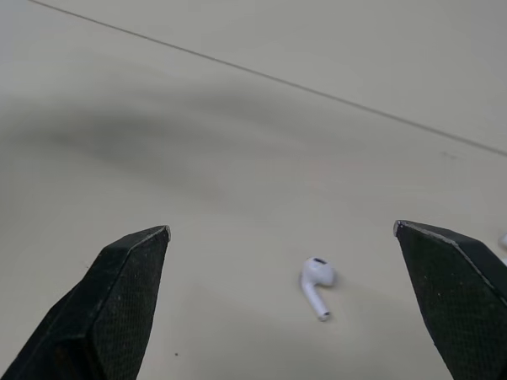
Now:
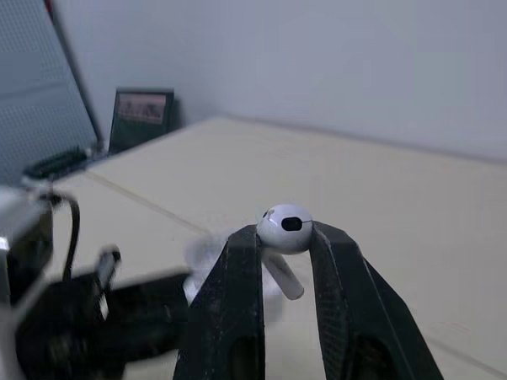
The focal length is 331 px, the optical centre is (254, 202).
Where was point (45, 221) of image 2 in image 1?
moved
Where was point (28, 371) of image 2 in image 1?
out of view
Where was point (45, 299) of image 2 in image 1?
out of view
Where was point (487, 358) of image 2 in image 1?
[404, 105]
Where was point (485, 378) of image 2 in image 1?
[400, 117]
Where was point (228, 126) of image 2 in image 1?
out of view
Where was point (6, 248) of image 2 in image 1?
out of view
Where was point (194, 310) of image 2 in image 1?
on the gripper
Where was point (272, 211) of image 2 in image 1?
moved
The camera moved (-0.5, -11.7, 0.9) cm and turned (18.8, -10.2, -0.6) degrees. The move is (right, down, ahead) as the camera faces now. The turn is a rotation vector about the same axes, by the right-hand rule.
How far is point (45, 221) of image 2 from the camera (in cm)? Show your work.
Match in image 1: it moved, so can't triangulate
Depth by eye ~ 15.8 cm
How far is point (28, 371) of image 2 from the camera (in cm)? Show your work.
Match in image 1: out of view, so can't triangulate
Depth by eye ~ 15.1 cm
